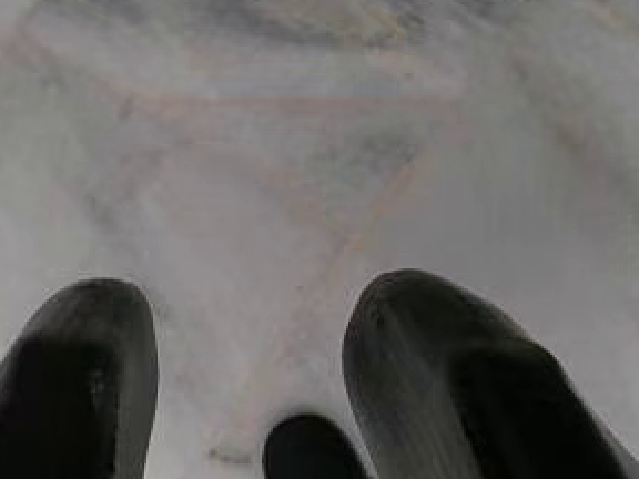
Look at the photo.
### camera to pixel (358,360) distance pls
10.2 centimetres

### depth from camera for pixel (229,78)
71.7 centimetres

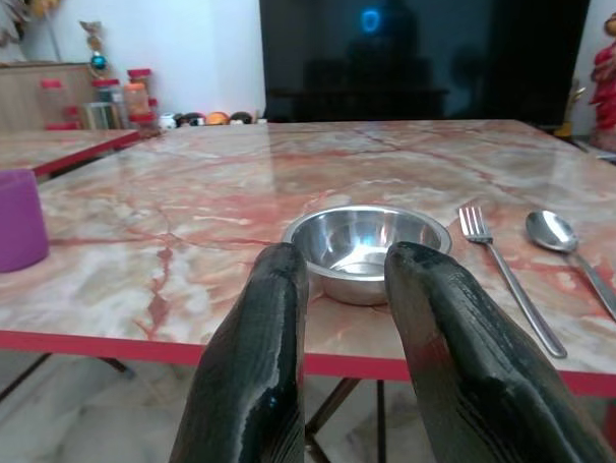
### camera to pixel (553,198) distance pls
48.5 centimetres

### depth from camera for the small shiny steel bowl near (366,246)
34.3 centimetres

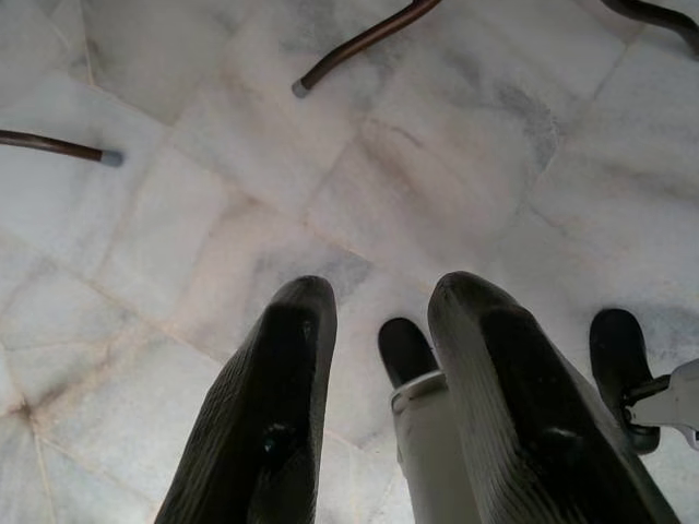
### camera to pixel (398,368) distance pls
61.2 centimetres

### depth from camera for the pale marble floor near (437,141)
70.7 centimetres

